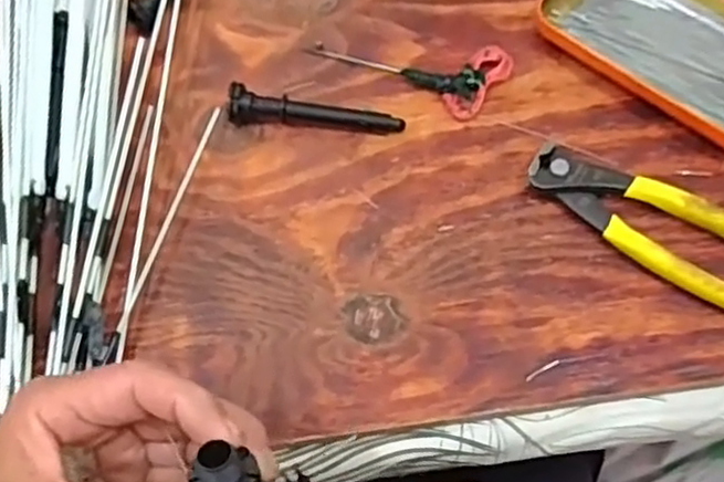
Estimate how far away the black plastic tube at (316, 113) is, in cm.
40.5
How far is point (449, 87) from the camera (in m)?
0.419
